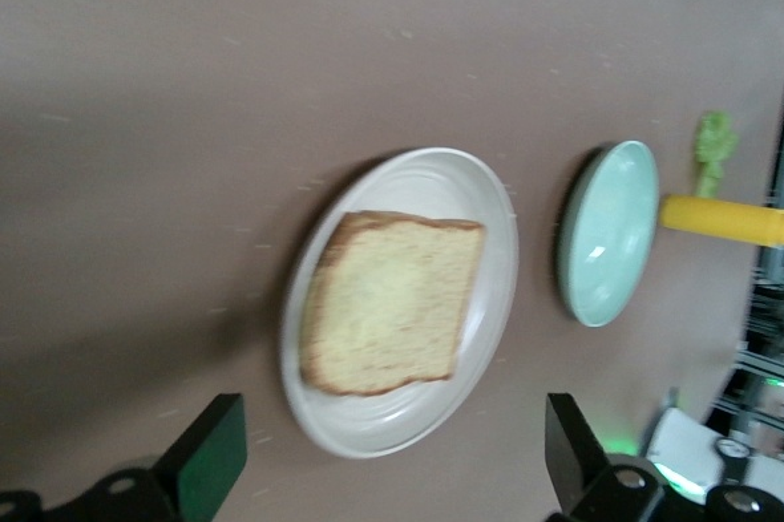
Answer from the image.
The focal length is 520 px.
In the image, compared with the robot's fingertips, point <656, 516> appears lower.
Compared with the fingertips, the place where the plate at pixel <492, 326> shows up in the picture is higher.
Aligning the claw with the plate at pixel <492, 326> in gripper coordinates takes 6 cm to the right and 5 cm down.
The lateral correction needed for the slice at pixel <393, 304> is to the left.
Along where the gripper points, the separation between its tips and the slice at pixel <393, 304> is 14 cm.
